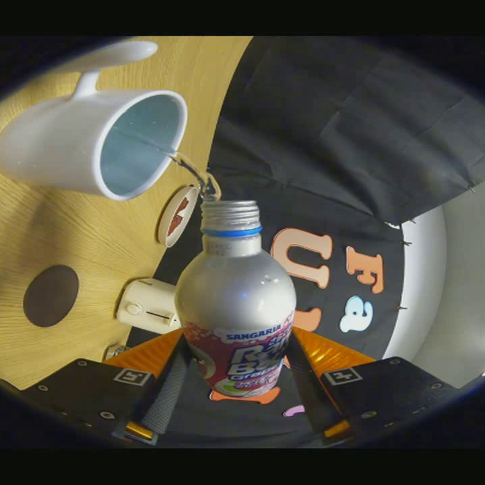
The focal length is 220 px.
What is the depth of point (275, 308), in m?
0.096
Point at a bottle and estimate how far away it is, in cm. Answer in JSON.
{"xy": [234, 285], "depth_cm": 9.3}
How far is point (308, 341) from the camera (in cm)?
11.2
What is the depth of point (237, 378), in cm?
10.9
